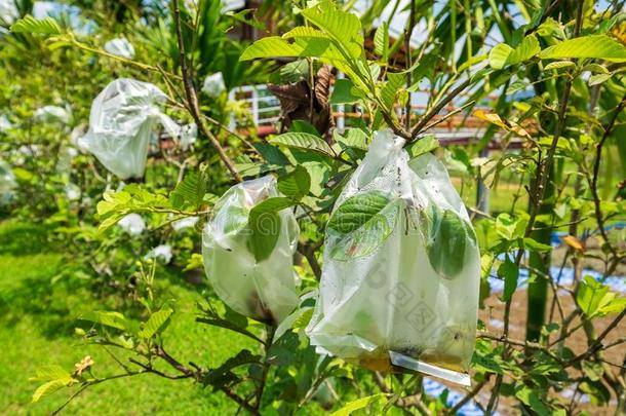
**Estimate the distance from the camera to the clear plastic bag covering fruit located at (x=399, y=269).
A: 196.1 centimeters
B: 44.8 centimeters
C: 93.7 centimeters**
C

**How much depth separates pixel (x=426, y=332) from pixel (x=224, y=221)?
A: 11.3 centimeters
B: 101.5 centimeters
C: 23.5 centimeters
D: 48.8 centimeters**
C

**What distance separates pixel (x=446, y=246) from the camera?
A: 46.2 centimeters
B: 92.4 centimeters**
B

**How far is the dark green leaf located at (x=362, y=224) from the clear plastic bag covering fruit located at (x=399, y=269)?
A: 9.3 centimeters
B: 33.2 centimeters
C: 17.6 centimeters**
A

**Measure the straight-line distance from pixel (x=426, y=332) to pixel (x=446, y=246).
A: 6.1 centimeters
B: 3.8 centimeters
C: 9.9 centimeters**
C

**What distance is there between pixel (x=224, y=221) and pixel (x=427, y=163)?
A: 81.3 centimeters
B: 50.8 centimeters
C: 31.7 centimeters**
C

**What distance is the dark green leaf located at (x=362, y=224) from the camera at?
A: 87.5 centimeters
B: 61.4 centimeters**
A

